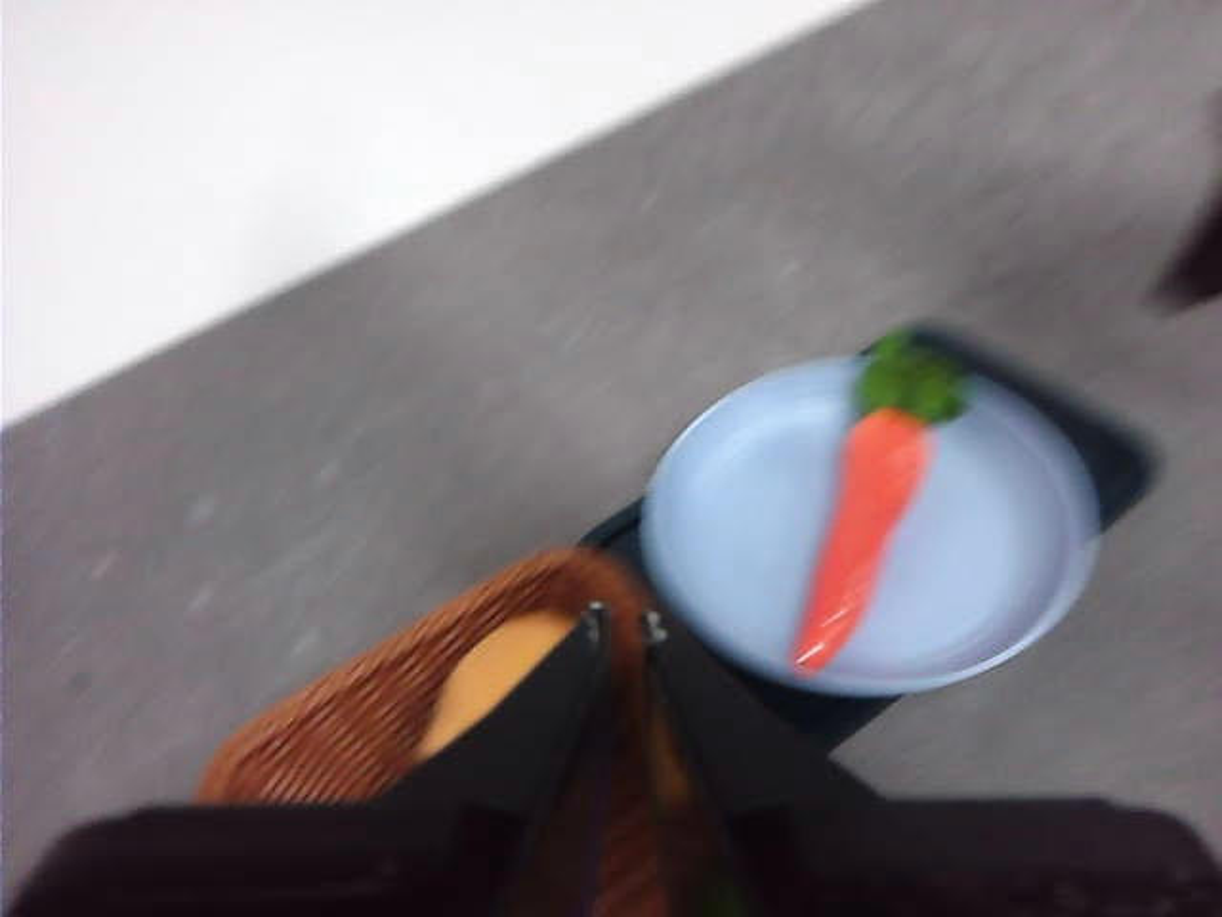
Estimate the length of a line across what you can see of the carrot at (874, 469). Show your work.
Physical size: about 16.2 cm
Edges: (798, 627), (931, 353)
Apparent size = sqrt((931 - 798)^2 + (627 - 353)^2) = 305 px
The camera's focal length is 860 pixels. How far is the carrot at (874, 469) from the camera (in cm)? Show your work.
Depth = focal length * physical size / apparent size = 860 * 16.2 / 305 = 45.7 cm
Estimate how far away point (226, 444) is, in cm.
59.4
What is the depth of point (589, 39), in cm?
72.1
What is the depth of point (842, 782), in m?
0.08
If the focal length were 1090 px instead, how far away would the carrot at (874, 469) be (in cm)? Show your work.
Depth = focal length * physical size / apparent size = 1090 * 16.2 / 305 = 57.9 cm
